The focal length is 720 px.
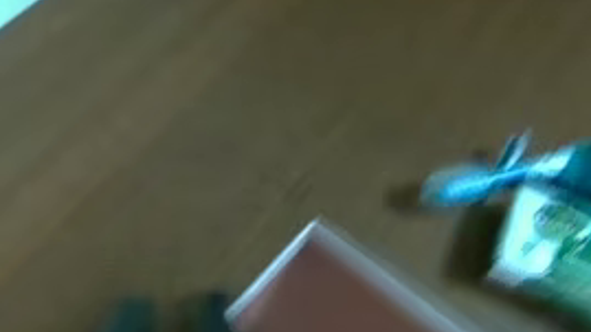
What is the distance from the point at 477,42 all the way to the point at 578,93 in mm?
74

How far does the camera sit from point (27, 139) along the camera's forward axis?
44.1 cm

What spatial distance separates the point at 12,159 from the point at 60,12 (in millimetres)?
136

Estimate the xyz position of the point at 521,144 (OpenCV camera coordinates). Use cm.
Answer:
(13.5, -1.5, 46.5)

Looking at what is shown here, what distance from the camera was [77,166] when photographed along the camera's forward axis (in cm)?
43.6

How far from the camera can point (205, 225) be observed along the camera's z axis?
16.72 inches

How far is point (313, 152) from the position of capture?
466 mm

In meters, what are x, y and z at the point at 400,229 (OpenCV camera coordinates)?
(0.059, 0.036, 0.441)

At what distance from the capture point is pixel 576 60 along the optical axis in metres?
0.541

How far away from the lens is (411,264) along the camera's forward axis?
0.429m

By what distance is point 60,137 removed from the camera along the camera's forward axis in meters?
0.446

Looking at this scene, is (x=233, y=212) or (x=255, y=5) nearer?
(x=233, y=212)

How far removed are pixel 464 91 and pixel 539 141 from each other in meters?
0.057

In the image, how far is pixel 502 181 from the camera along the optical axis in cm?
44.6

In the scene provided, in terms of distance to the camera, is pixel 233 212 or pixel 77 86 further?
pixel 77 86

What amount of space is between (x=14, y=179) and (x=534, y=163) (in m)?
0.317

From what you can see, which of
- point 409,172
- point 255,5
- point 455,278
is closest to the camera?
point 455,278

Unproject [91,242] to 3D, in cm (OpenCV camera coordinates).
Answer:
(-11.8, 4.5, 40.7)

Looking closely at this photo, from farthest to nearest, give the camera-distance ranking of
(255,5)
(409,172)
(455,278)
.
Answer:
(255,5)
(409,172)
(455,278)

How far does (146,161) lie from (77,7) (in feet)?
0.494

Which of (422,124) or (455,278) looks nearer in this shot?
(455,278)

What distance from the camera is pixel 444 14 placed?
1.819ft
